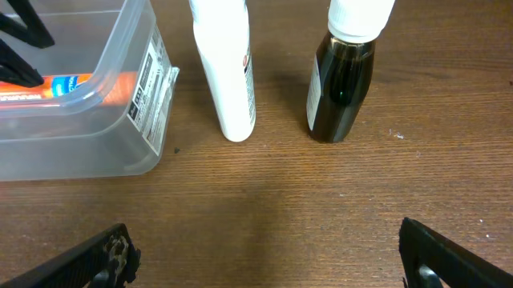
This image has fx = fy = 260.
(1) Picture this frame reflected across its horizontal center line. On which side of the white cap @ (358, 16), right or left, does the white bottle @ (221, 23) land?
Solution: left
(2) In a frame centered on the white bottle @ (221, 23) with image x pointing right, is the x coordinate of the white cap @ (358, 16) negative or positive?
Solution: positive
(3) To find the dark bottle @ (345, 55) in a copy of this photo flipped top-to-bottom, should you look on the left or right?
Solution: right
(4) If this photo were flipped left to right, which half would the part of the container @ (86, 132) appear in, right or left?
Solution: right
